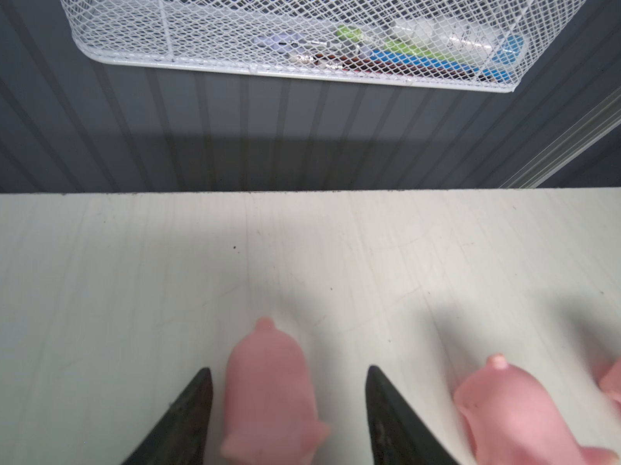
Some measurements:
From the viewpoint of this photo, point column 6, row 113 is 29.9 cm away.
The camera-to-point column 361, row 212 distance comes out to 15.9 cm.
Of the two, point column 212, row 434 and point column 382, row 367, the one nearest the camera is point column 212, row 434.
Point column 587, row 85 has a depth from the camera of 47.8 cm.
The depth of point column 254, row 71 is 20.0 cm.
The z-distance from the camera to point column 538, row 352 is 13.8 cm.
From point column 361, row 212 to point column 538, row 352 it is 10.7 cm.
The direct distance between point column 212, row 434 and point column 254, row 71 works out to 21.5 cm.
